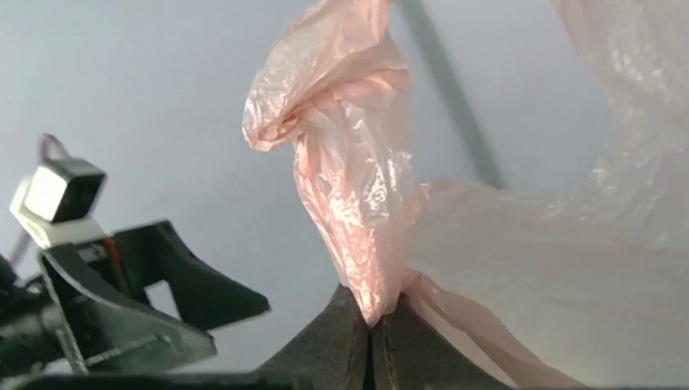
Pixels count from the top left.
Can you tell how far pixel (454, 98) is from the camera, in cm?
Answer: 106.8 centimetres
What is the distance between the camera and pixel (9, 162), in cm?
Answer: 69.5 centimetres
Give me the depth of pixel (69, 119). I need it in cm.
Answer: 71.4 centimetres
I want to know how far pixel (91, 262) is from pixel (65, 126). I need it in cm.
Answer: 40.4 centimetres
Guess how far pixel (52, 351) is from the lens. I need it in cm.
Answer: 38.4 centimetres
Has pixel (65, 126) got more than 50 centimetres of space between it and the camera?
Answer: yes
